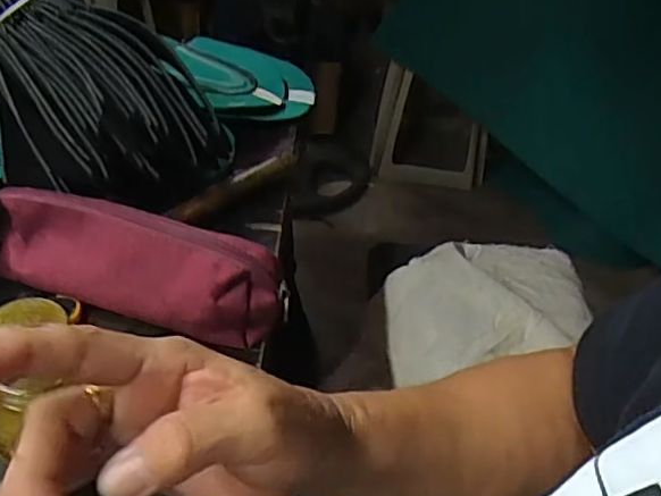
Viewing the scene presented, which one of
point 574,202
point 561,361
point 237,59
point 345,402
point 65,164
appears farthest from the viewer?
point 574,202

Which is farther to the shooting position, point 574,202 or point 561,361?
point 574,202

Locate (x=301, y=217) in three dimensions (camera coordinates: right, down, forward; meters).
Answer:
(-0.078, -0.081, 1.725)

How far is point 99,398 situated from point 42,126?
12.91 inches

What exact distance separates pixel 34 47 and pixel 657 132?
162.8 cm

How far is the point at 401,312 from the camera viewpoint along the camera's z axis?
0.780 metres

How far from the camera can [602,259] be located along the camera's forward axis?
1.738 m

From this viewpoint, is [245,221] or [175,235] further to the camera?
[245,221]

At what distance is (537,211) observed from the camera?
73.03 inches

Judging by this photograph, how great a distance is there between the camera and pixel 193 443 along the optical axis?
0.720ft

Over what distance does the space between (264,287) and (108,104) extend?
7.97 inches

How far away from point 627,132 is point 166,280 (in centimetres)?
163.2

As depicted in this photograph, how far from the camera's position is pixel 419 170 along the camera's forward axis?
6.358 ft

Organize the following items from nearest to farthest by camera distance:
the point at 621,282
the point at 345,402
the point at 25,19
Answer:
the point at 345,402
the point at 25,19
the point at 621,282

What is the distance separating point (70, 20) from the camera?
0.546m

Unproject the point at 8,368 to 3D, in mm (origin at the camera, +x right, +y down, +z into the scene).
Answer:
(-107, 40, 210)

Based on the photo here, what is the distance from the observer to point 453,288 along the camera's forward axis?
79.0cm

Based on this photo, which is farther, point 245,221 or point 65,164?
point 245,221

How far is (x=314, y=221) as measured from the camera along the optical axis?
172.8cm

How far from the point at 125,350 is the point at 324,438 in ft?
0.306

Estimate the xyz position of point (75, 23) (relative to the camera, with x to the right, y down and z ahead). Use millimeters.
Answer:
(-220, -194, 545)

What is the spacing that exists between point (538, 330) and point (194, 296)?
0.464m

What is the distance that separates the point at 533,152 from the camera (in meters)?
1.835
